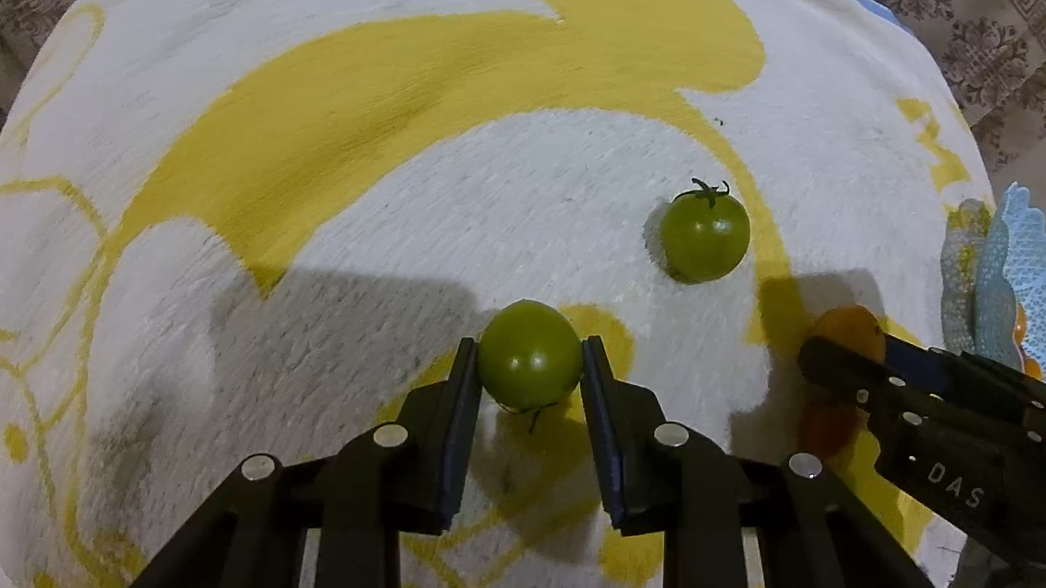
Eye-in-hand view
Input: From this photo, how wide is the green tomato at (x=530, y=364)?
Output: 2.9 centimetres
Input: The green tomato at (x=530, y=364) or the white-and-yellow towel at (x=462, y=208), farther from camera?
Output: the white-and-yellow towel
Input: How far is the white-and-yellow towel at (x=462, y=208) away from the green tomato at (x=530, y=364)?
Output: 7.2 centimetres
